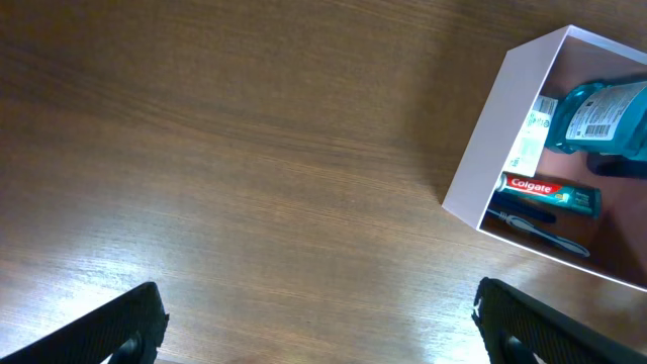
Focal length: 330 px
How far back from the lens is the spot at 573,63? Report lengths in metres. Maybe 0.334 metres.
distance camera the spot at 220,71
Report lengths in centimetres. I'd say 37.2 centimetres.
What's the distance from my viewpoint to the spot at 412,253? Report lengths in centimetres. 40.2 centimetres.
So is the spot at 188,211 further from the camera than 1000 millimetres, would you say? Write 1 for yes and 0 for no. 0
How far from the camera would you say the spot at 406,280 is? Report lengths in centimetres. Depth: 40.7 centimetres.
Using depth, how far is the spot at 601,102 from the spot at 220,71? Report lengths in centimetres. About 38.8 centimetres apart.
